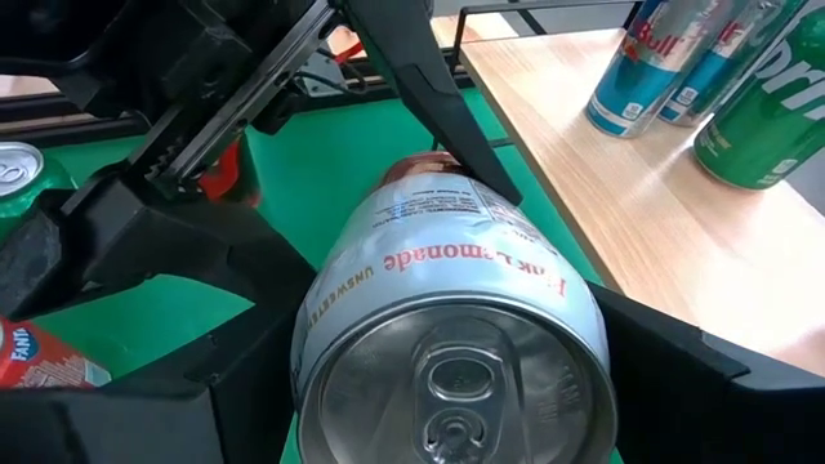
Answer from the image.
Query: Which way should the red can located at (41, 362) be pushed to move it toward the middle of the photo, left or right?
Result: right
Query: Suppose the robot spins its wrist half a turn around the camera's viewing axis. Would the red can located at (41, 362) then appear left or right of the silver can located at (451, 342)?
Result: right
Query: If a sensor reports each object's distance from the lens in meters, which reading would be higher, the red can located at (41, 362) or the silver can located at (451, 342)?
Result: the red can
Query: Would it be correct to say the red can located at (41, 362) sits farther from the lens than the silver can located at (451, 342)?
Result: yes
